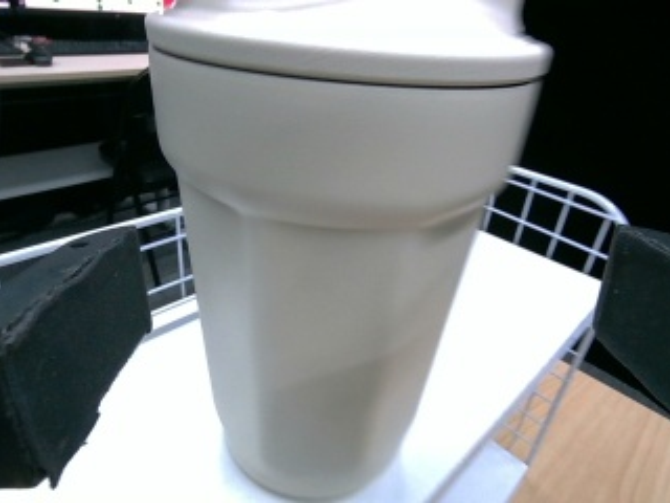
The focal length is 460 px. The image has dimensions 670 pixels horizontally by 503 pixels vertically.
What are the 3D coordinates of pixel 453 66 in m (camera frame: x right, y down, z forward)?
(0.021, -0.032, 0.079)

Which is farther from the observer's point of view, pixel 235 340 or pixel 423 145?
pixel 235 340

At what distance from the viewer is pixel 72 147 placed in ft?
5.416

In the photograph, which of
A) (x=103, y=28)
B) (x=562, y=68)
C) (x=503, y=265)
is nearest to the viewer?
(x=503, y=265)

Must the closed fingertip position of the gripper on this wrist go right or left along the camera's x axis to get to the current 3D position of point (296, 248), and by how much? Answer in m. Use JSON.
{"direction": "left", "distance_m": 0.019}

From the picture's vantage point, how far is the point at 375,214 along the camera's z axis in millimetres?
90

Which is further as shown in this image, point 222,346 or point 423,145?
point 222,346

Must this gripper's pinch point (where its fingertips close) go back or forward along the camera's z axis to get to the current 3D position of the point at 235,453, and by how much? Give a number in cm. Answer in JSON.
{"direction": "forward", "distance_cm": 4.3}

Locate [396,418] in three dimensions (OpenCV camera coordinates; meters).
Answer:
(0.019, 0.050, 0.137)

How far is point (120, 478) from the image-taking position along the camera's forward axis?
15.2cm

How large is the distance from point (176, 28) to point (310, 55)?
27mm

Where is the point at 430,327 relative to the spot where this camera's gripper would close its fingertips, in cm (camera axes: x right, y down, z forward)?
(1.5, 1.8, 1.0)

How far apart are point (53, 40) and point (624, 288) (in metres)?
2.086

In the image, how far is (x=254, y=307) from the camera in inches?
4.29

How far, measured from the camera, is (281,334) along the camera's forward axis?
0.361 ft

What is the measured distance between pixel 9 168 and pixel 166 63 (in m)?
1.842

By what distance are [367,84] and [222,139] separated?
0.030m

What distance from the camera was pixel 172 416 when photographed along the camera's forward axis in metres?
0.175

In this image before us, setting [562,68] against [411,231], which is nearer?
[411,231]

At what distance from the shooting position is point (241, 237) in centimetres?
10.0

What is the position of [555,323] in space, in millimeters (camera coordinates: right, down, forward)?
(119, 39, 243)

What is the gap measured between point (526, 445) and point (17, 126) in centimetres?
192.7

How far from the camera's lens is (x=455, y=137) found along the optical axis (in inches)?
3.40

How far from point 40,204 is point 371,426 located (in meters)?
2.122

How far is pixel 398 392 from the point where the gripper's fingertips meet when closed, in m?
0.043

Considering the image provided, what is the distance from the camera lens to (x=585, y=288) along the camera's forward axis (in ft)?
0.911

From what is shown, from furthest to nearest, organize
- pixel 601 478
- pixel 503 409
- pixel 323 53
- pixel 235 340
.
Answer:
1. pixel 601 478
2. pixel 503 409
3. pixel 235 340
4. pixel 323 53
